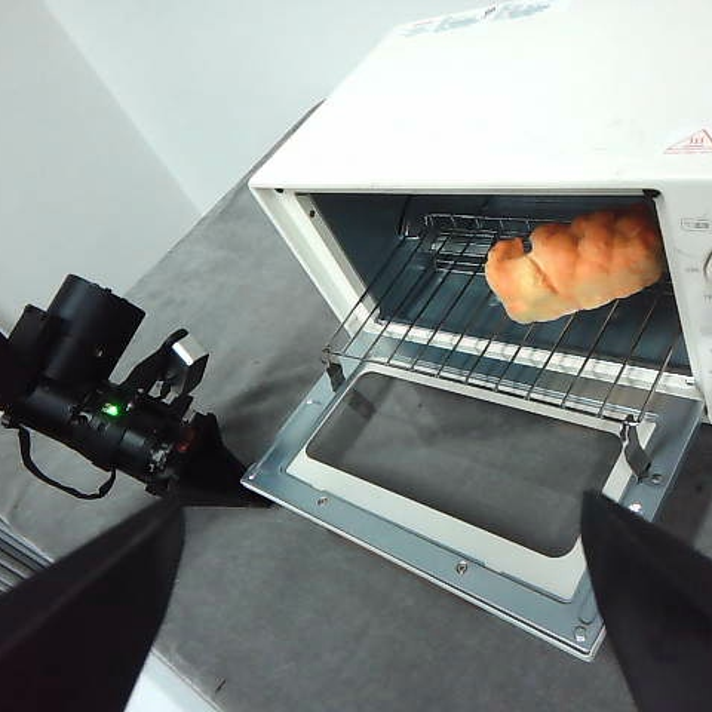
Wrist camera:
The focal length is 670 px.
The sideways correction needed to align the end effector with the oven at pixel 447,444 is 50 mm right.
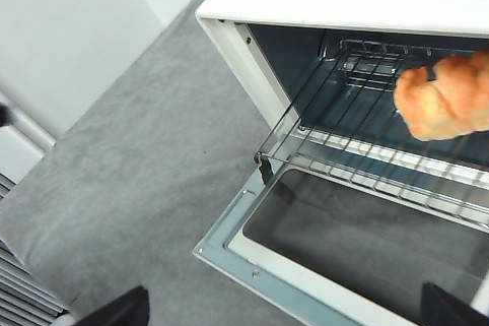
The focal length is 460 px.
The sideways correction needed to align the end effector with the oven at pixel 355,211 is 71 mm right.
